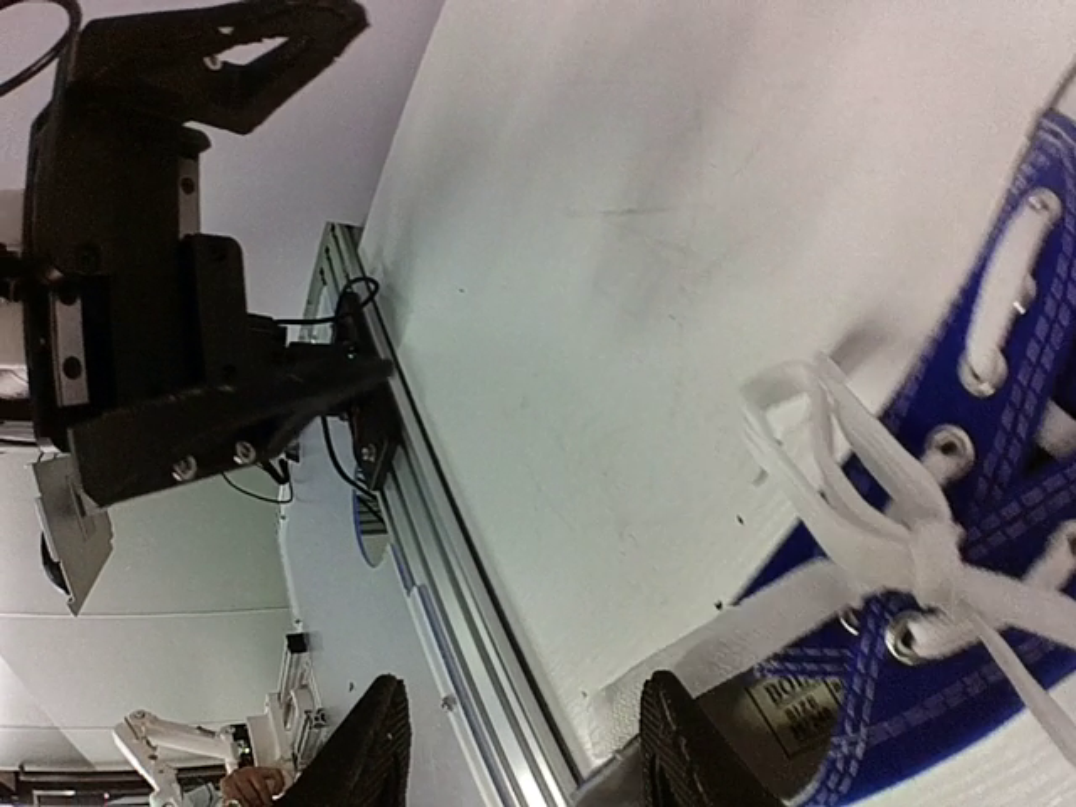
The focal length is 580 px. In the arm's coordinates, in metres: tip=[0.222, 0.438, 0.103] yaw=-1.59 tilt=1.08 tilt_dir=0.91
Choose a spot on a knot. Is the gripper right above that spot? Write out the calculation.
Knot: pixel (935, 538)
Spot straight below the gripper: (696, 644)
Gap right in the picture ≈ 0.053 m
Gap up in the picture ≈ 0.028 m
Picture right, in the arm's axes = (cos(yaw), sin(yaw)) = (cos(-1.59), sin(-1.59)) = (-0.019, -1.000)
Picture up, in the arm's axes = (-sin(yaw), cos(yaw)) = (1.000, -0.019)
Move = gap right * picture right + gap up * picture up = 0.053 * (-0.019, -1.000) + 0.028 * (1.000, -0.019) = (0.027, -0.054) m
New position = tip + move = (0.222, 0.438) + (0.027, -0.054) = (0.249, 0.384) m
Length of the move = sqrt(0.027^2 + (-0.054)^2) = 0.060 m
Lined up (within 0.02 m)? 0.060 >= 0.02, so no
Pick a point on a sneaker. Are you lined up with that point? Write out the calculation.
Sneaker: pixel (905, 622)
Spot straight below the gripper: (696, 644)
Gap right in the picture ≈ 0.047 m
Gap up in the picture ≈ 0.011 m
Picture right, in the arm's axes = (cos(yaw), sin(yaw)) = (cos(-1.59), sin(-1.59)) = (-0.019, -1.000)
Picture up, in the arm's axes = (-sin(yaw), cos(yaw)) = (1.000, -0.019)
Move = gap right * picture right + gap up * picture up = 0.047 * (-0.019, -1.000) + 0.011 * (1.000, -0.019) = (0.010, -0.047) m
New position = tip + move = (0.222, 0.438) + (0.010, -0.047) = (0.232, 0.391) m
Length of the move = sqrt(0.010^2 + (-0.047)^2) = 0.048 m
Lined up (within 0.02 m)? 0.048 >= 0.02, so no
